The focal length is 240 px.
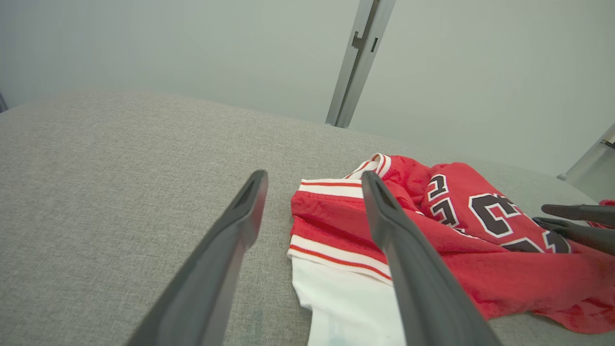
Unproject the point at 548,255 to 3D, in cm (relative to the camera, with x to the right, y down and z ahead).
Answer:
(20.9, 7.9, 19.1)

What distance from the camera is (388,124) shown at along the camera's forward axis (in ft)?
2.441

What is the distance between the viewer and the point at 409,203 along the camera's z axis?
22.6 cm

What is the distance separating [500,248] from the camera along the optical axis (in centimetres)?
19.1

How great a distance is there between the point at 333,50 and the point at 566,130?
885 millimetres

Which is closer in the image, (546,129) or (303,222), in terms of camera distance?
(303,222)

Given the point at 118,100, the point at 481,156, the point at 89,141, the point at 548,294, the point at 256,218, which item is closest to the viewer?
the point at 256,218

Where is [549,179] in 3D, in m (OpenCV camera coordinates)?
(0.517, 0.031, 0.475)

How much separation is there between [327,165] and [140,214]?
0.667 ft

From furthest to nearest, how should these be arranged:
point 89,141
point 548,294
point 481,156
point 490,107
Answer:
point 481,156 > point 490,107 > point 89,141 > point 548,294

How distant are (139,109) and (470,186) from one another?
1.379 ft

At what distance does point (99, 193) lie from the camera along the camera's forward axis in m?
0.196

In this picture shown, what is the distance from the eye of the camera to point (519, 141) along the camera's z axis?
2.618 feet

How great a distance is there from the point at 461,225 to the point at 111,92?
1.647 ft

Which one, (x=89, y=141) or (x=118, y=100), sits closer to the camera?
(x=89, y=141)

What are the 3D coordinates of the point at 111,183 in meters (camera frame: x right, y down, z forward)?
(-0.179, 0.017, 0.208)

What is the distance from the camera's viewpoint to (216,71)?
630 millimetres

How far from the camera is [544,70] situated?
65.5 centimetres

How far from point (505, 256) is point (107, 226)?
1.055 ft

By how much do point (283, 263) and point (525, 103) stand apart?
930 millimetres

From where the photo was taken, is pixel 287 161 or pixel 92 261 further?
pixel 287 161

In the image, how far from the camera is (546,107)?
725 millimetres

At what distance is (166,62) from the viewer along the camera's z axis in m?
0.609
